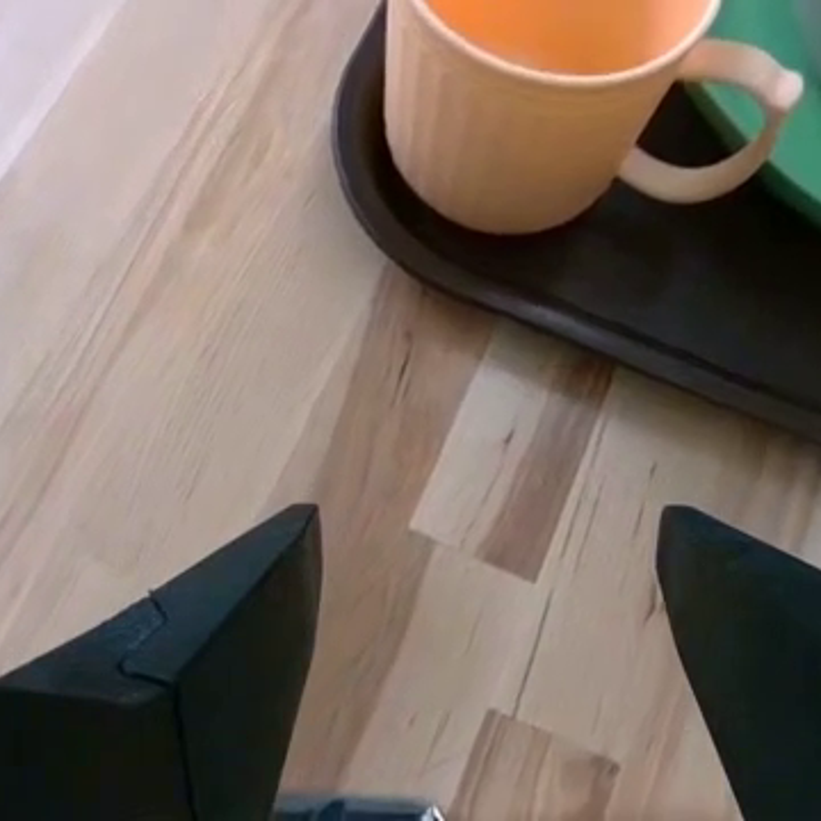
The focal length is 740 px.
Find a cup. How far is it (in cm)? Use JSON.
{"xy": [527, 80], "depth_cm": 17.7}
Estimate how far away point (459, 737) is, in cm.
22.2
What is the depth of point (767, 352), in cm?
25.9
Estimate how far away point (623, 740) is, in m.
0.23
